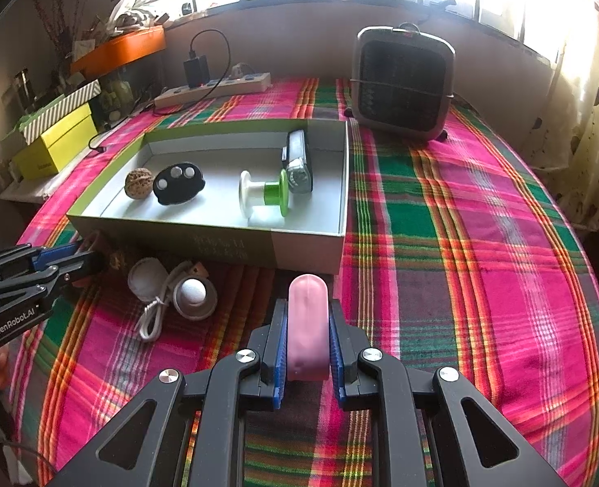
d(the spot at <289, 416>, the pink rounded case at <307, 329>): 1.9 in
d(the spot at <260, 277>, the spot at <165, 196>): 4.5 in
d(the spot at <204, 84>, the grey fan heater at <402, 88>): 16.1 in
